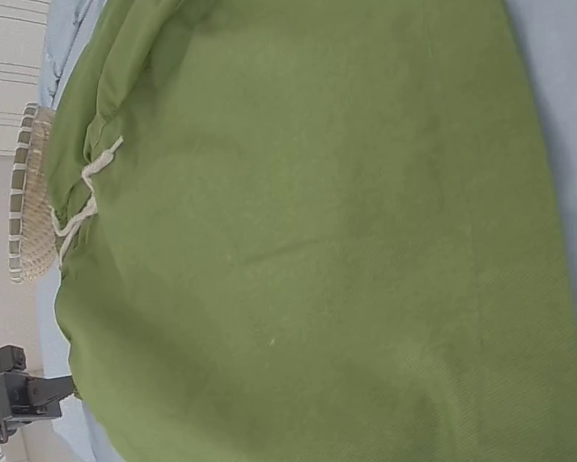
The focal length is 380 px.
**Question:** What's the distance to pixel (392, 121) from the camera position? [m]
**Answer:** Approx. 0.103 m.

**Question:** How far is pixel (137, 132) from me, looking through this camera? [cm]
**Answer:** Approx. 26.8 cm.

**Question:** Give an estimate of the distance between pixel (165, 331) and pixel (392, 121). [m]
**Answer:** Approx. 0.156 m.

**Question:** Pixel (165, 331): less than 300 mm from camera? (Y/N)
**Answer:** Y.

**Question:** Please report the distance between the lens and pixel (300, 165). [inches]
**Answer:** Approx. 5.2 in.

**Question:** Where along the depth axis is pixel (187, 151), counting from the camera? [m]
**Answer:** Approx. 0.201 m.

